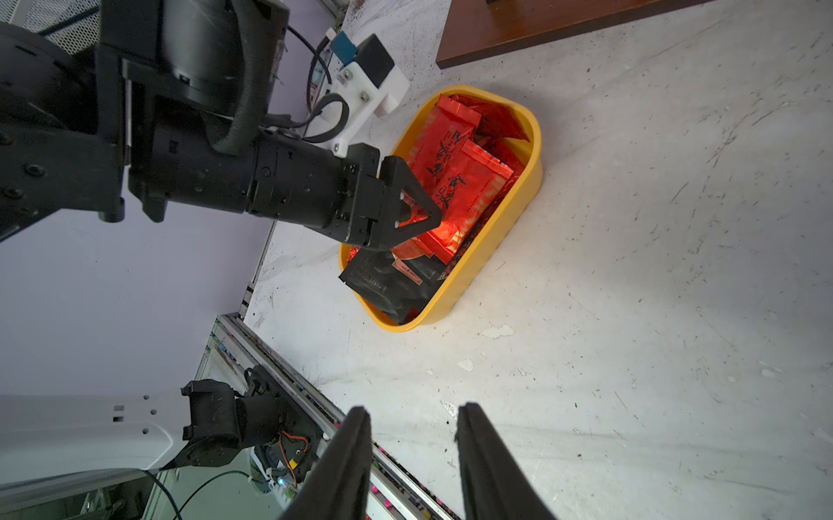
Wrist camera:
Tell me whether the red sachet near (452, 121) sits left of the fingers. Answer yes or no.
No.

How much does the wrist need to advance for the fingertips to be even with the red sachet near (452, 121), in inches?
Estimated 10.4 inches.

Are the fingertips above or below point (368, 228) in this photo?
The fingertips appear below point (368, 228) in the photo.

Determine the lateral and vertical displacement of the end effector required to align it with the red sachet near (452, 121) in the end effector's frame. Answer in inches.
Move 1.6 inches right and 2.6 inches up.

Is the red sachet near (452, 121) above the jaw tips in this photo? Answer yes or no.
Yes.

